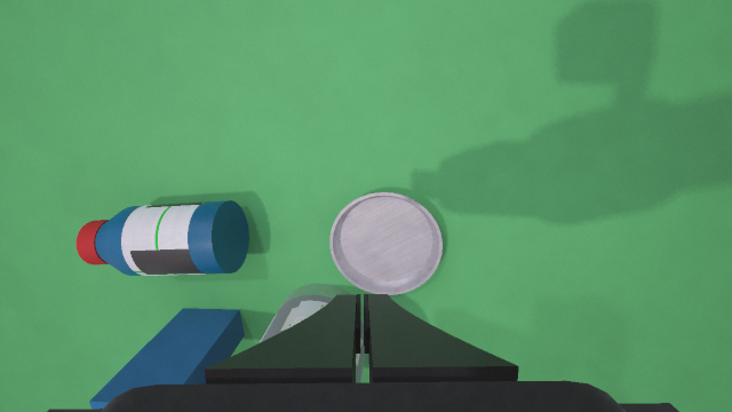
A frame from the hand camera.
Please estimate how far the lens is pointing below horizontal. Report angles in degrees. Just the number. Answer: 70
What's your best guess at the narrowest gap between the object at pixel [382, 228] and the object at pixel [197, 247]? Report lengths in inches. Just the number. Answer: 2
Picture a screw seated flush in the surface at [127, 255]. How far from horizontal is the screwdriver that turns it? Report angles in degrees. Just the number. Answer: 89
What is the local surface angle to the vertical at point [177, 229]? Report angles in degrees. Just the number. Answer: 53
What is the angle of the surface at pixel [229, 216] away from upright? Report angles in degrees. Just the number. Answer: 0
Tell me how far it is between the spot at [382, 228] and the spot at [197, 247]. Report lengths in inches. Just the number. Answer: 4
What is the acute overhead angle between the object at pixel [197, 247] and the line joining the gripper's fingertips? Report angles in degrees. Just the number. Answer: 6
